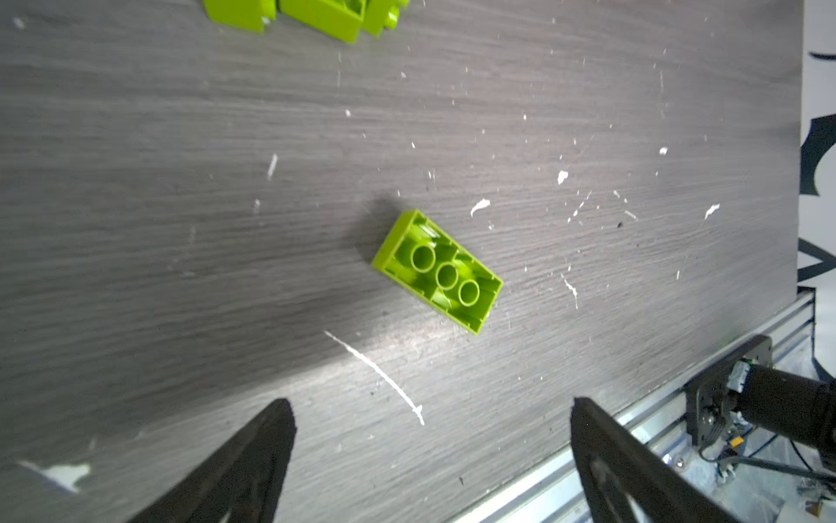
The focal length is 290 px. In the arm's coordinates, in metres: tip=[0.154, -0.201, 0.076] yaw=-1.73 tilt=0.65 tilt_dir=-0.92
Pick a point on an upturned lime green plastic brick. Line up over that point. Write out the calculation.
Upturned lime green plastic brick: pixel (436, 271)
Spot straight below the gripper: (370, 355)
Offset right in the image ≈ 0.027 m
Offset up in the image ≈ 0.041 m
Image right, in the arm's axes = (cos(yaw), sin(yaw)) = (cos(-1.73), sin(-1.73)) = (-0.159, -0.987)
Image up, in the arm's axes = (-sin(yaw), cos(yaw)) = (0.987, -0.159)
Move = offset right * image right + offset up * image up = 0.027 * (-0.159, -0.987) + 0.041 * (0.987, -0.159) = (0.036, -0.033) m
Goal = tip + move = (0.154, -0.201) + (0.036, -0.033) = (0.190, -0.234) m
Length of the move = sqrt(0.036^2 + (-0.033)^2) = 0.049 m
Lined up to begin with (within 0.02 m)? 0.049 >= 0.02, so no
